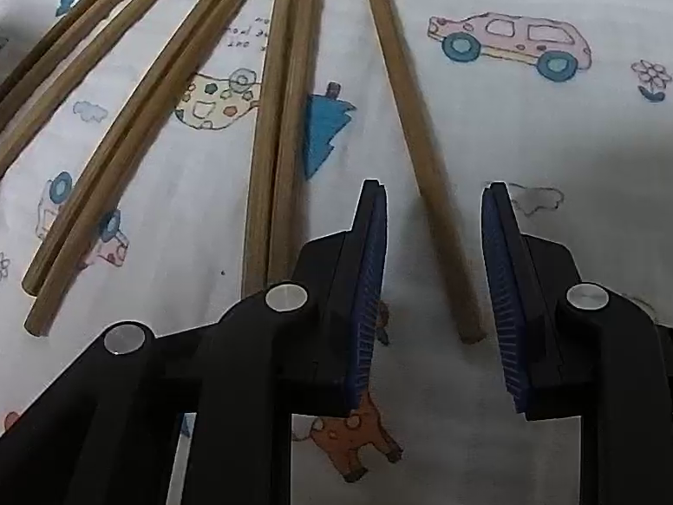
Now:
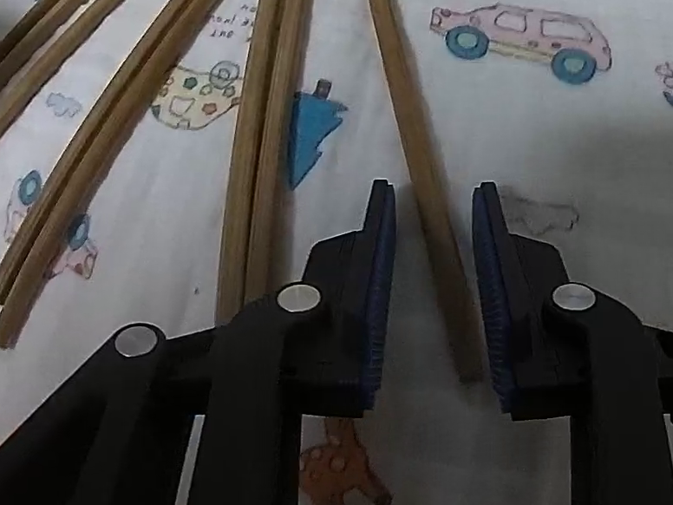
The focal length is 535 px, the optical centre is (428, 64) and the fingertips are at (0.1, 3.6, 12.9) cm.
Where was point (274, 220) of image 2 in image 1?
[292, 210]
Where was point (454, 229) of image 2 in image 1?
[452, 214]
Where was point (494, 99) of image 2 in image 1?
[486, 97]
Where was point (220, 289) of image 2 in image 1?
[245, 272]
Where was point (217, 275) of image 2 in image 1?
[241, 260]
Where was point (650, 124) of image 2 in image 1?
[627, 116]
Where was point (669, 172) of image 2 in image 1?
[645, 158]
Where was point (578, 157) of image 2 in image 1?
[563, 147]
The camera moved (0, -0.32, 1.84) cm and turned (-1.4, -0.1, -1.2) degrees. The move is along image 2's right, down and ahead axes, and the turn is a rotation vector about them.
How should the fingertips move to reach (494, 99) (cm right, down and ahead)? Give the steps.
In image 1: (486, 97)
Lens distortion: small
Corrected for the turn = (486, 97) rotated by (1.4, 0.1, 1.2) degrees = (486, 85)
Shift in y = 85 − 99 = -14 px
Pixels from centre = 85 − 64 = 21 px
Depth = (focal length × move down − pixels from centre × move ahead) / shift = (535 × (-0.32) − 21 × 1.84) / (-14) = (-171.2 − 38.64) / (-14) = -209.84 / (-14) = 15.0 cm
Right of the camera = (x − centre x) × depth / focal length = (494 − 428) × 15.0 / 535 = 1.9 cm
Down from the camera = (y − centre y) × depth / focal length = (99 − 64) × 15.0 / 535 = 1.0 cm
From the fingertips = (right, down, depth) − fingertips = (1.9, 1.0, 15.0) − (0.1, 3.6, 12.9) = (1.8, -2.6, 2.1) cm
Between the fingers? no
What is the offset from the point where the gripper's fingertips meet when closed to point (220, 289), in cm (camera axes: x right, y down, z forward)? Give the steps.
In image 1: (245, 272)
Lens distortion: too large to triangulate
Depth ≈ 11.6 cm
Right of the camera ≈ -5.1 cm
Down from the camera ≈ 5.5 cm
From the fingertips = (right, down, depth) − fingertips = (-5.1, 5.5, 11.6) − (0.1, 3.6, 12.9) = (-5.2, 1.9, -1.3) cm
Between the fingers? no
